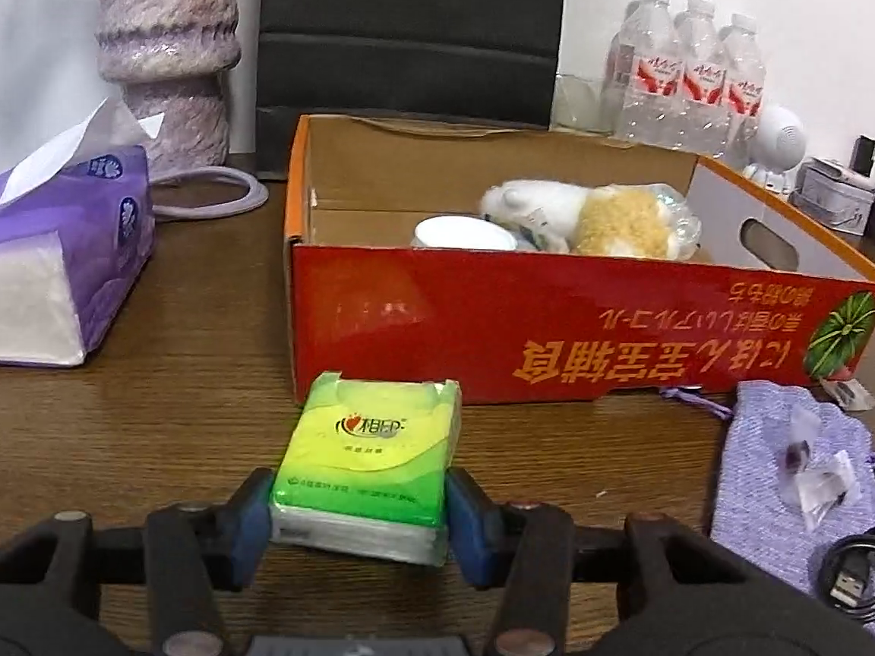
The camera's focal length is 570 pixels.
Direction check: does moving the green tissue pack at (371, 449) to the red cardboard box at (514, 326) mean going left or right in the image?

right

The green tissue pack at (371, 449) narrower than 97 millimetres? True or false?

true

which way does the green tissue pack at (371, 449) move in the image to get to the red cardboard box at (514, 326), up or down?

up

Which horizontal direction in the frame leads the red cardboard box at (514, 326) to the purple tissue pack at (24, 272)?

left

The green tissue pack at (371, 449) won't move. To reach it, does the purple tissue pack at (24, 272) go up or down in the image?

down

